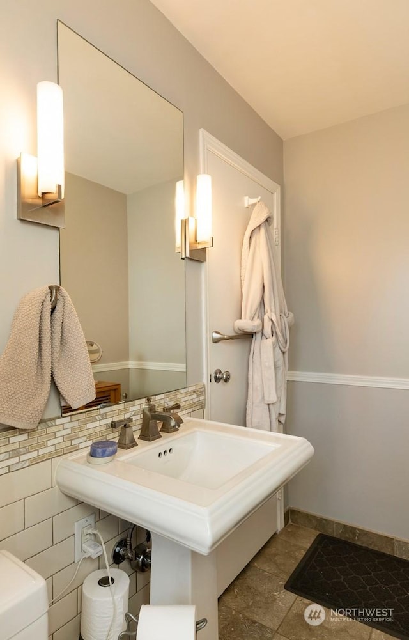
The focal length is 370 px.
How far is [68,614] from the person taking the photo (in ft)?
3.50

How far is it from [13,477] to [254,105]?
210 cm

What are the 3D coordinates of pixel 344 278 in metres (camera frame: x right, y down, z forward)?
(0.85, -0.25, 2.23)

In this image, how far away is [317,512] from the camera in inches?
90.0

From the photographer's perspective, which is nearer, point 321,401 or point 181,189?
point 181,189

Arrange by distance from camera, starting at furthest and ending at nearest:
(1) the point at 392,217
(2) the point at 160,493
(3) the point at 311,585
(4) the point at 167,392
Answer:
(1) the point at 392,217
(3) the point at 311,585
(4) the point at 167,392
(2) the point at 160,493

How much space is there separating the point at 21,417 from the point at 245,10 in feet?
5.42

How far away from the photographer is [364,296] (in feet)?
7.09

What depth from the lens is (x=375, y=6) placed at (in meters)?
1.42

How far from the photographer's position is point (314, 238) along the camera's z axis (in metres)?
2.34

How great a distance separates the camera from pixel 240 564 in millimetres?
1816

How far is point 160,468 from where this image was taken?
3.95 feet

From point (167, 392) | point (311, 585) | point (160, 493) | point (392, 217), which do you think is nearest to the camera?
point (160, 493)

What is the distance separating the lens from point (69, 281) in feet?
3.62

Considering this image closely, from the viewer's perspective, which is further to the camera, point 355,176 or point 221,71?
point 355,176

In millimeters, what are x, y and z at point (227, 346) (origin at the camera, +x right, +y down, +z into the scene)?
(113, 131, 1838)

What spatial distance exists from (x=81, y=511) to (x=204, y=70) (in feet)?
6.05

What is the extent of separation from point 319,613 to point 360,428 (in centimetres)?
96

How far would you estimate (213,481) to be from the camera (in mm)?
1231

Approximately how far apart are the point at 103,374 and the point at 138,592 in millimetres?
798

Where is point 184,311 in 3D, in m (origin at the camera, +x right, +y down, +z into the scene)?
(-0.08, -0.04, 1.55)

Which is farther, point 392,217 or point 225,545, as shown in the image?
point 392,217

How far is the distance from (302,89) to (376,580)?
2503 millimetres
